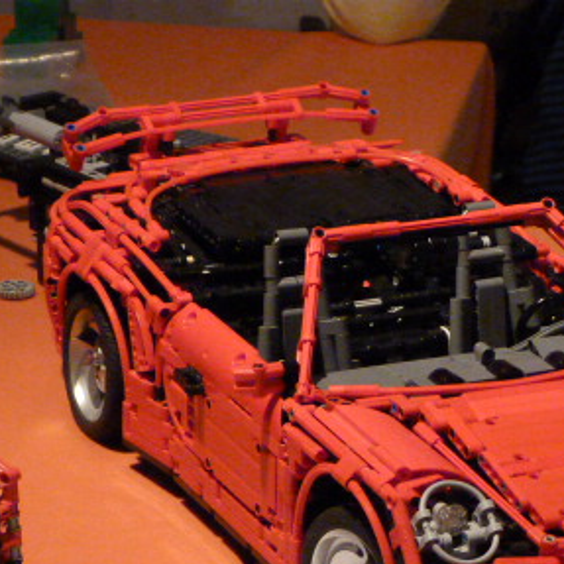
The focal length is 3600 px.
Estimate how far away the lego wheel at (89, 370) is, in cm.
191.3
